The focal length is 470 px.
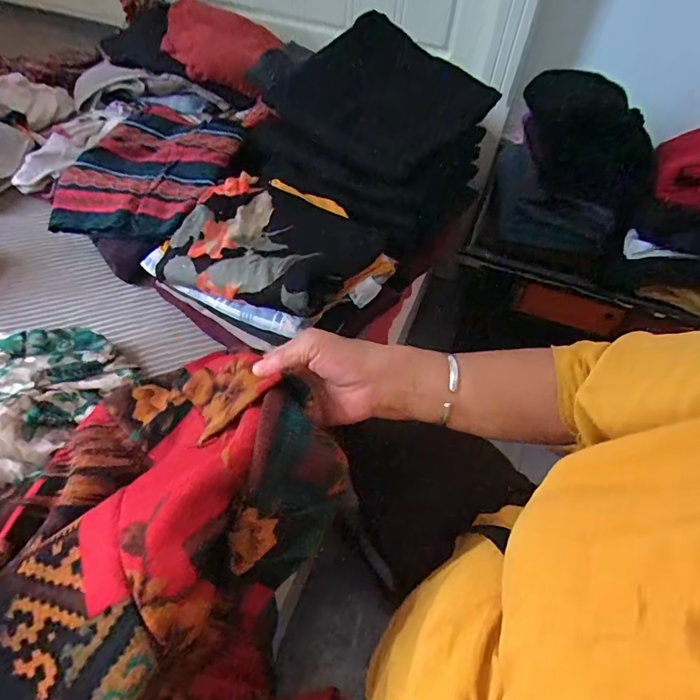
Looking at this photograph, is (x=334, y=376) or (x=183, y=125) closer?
(x=334, y=376)

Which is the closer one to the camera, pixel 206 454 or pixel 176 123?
pixel 206 454

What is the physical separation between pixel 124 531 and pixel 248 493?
83 mm

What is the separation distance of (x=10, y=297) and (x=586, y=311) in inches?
33.95

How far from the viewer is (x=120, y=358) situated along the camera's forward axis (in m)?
0.540

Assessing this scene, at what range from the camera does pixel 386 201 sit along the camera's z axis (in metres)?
0.917

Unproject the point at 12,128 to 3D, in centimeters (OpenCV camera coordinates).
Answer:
(-52.3, -34.3, 73.4)

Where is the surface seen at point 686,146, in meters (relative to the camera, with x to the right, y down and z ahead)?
(0.487, -0.294, 0.687)

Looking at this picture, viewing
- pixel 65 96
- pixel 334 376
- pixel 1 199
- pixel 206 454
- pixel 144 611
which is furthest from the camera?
pixel 65 96

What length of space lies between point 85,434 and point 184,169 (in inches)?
16.15

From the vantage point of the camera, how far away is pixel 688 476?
232mm

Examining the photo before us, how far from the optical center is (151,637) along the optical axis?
300 mm

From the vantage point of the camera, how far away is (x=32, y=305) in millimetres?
617

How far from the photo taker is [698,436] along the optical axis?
240 millimetres

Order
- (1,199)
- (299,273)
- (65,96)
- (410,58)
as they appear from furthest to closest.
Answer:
(65,96), (1,199), (410,58), (299,273)

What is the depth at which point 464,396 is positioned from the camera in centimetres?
39.7

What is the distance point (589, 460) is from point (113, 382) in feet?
1.448

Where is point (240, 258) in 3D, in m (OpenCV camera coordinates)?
(-0.122, -0.102, 0.530)

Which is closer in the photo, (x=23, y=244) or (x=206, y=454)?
(x=206, y=454)

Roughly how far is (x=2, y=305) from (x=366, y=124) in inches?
24.19

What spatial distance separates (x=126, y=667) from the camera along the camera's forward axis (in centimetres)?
29.1

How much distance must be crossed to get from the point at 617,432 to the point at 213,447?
27.9 centimetres

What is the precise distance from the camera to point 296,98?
877 millimetres
